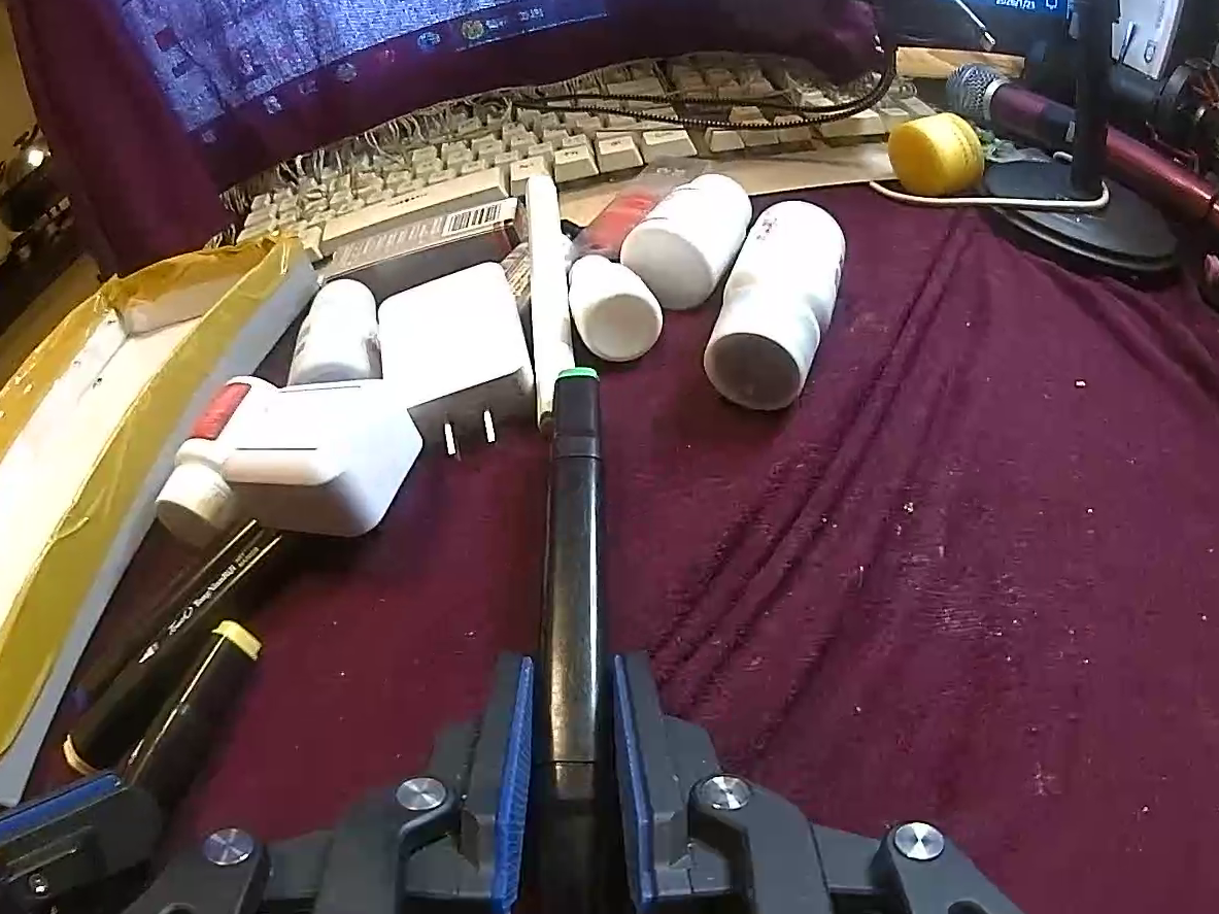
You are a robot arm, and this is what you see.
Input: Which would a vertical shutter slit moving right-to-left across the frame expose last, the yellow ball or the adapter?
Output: the adapter
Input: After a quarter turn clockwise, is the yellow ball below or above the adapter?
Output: below
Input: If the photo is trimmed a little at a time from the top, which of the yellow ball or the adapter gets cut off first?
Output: the yellow ball
